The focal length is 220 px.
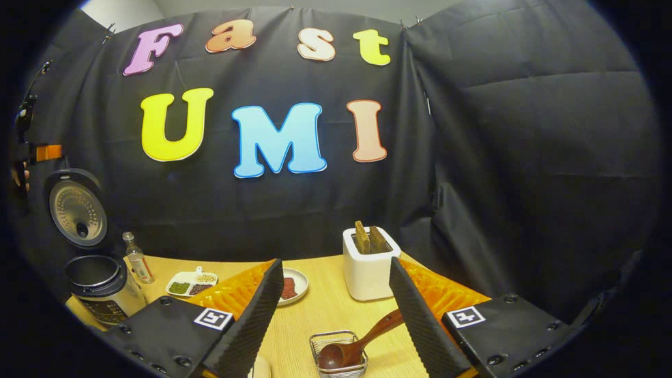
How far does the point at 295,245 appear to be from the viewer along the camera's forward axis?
87.2 centimetres

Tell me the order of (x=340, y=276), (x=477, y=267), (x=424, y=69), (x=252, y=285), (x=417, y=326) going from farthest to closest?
1. (x=424, y=69)
2. (x=477, y=267)
3. (x=340, y=276)
4. (x=252, y=285)
5. (x=417, y=326)

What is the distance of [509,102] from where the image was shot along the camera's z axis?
0.531m

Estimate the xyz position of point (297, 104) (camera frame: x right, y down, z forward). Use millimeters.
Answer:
(-159, -385, 812)

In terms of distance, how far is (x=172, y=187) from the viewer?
676mm

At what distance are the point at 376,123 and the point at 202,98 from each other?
30.17 inches

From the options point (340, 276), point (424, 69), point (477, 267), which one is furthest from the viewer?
point (424, 69)

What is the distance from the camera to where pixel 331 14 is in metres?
0.825

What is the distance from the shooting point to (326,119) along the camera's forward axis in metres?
0.864

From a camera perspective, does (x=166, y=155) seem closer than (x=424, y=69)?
Yes

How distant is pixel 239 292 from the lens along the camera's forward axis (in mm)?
95

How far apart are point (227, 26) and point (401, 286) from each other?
122.8 cm

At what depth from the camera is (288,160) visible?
829 millimetres

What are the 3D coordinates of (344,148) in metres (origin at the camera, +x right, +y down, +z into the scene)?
(0.035, -0.193, 0.899)

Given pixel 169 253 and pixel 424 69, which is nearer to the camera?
pixel 169 253

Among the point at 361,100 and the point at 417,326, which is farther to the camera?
the point at 361,100

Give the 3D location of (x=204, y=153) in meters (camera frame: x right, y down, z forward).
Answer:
(-0.506, -0.145, 0.714)

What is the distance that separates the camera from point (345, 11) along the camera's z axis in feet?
2.918

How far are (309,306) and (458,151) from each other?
2.816 ft

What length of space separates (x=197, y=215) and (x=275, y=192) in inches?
13.51

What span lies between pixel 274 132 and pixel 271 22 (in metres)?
0.679

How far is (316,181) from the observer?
87.3cm

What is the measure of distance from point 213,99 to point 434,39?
111.5cm
